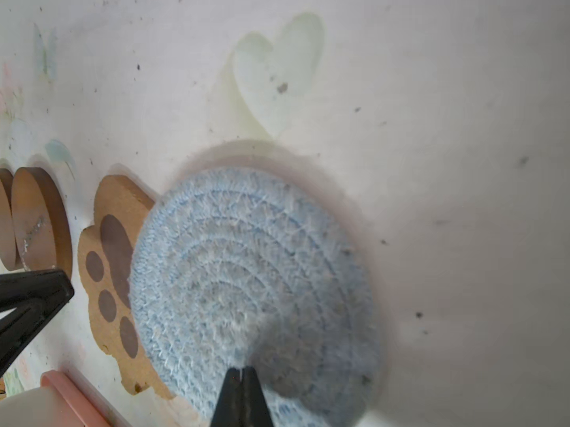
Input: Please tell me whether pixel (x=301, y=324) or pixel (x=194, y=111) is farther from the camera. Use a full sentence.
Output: Between pixel (x=301, y=324) and pixel (x=194, y=111), the greater distance from the camera belongs to pixel (x=194, y=111).
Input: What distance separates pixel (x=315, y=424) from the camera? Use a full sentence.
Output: Pixel (x=315, y=424) has a depth from the camera of 0.089 m.
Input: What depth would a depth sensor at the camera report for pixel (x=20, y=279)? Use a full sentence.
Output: Relative to the camera, pixel (x=20, y=279) sits at a depth of 0.101 m.
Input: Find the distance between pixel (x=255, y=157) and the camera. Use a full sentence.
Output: The photo places pixel (x=255, y=157) at a depth of 0.097 m.
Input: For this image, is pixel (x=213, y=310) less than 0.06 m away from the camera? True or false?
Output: False
